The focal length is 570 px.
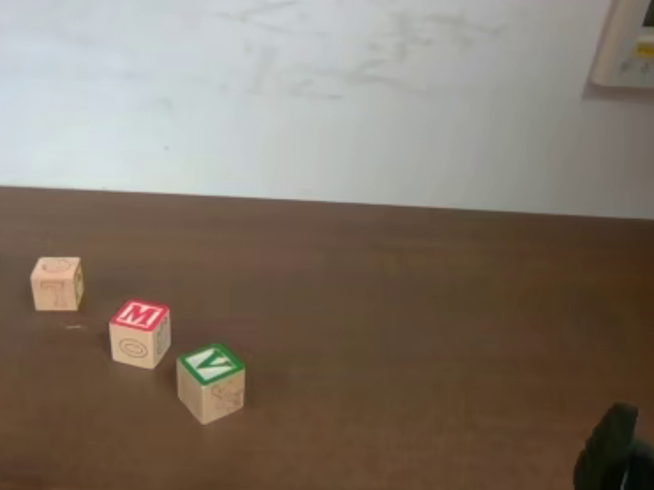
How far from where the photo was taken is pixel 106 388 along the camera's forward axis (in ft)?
1.118

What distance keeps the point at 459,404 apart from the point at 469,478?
60 mm

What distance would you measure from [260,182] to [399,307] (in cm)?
23.5

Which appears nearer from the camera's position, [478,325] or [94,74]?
[478,325]

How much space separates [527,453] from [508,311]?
0.160 metres

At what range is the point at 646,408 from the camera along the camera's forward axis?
39.7 centimetres

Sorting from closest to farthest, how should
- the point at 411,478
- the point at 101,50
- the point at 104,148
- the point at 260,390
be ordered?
the point at 411,478 < the point at 260,390 < the point at 101,50 < the point at 104,148

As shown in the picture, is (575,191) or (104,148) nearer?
(104,148)

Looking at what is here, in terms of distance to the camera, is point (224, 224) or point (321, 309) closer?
point (321, 309)

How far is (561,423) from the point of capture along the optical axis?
37.1 centimetres

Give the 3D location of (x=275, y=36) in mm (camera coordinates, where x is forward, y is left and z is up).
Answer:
(552, 51, 200)

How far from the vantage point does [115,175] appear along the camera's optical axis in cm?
60.3

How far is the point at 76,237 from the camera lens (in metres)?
0.510

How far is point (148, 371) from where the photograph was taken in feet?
1.184

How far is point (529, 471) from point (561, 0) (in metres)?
0.433

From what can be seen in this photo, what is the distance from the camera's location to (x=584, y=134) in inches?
25.04

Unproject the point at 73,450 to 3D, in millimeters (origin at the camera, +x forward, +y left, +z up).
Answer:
(294, 139, -113)

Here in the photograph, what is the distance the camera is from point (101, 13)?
0.523 metres

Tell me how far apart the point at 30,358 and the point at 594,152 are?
584 mm

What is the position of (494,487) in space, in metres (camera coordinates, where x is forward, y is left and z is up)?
(0.317, -0.089, -0.131)

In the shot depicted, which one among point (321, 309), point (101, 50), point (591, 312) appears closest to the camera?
point (321, 309)

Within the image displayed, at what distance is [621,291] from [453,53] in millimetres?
267

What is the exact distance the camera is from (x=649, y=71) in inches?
23.56
